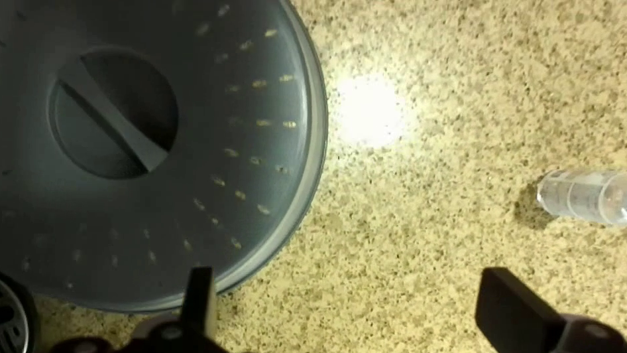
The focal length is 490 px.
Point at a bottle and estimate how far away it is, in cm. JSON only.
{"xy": [611, 198], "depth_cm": 30.5}
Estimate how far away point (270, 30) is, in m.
0.254
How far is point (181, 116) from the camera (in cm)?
25.7
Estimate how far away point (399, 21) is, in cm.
34.2
